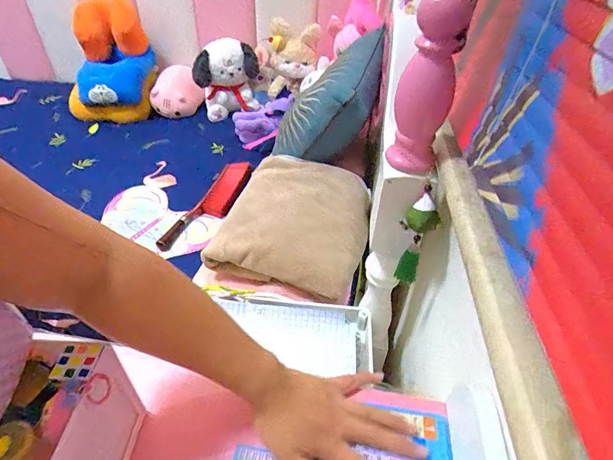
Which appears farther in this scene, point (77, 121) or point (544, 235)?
point (77, 121)

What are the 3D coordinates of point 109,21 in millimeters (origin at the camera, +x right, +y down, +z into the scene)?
(-824, -868, 1552)

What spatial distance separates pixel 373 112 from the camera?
1047 mm

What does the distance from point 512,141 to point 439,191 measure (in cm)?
13.9

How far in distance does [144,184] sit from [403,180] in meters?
0.946

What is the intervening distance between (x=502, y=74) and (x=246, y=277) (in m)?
0.567

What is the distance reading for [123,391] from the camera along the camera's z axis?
1.122 ft

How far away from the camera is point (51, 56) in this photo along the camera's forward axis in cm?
162.9

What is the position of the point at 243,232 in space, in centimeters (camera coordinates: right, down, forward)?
(-13.5, 0.5, 80.3)

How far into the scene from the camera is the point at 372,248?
2.011 feet

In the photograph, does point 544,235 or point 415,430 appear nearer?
point 544,235

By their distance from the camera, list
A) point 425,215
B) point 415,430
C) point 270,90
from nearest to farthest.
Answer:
point 415,430 → point 425,215 → point 270,90

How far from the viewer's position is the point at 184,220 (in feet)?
3.436

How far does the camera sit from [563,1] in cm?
27.7

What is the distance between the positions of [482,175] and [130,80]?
5.285 ft

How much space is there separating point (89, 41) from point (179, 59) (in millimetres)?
369

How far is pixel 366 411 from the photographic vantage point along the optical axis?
1.286 feet

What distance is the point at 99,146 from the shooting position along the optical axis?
1479 millimetres

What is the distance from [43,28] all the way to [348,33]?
1.350m

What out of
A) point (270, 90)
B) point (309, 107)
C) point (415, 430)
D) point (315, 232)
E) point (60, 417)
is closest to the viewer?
point (60, 417)

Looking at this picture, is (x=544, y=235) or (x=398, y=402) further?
(x=398, y=402)

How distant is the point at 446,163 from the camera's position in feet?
1.499

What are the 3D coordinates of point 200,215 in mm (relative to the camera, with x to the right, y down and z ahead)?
(-300, -42, 1059)
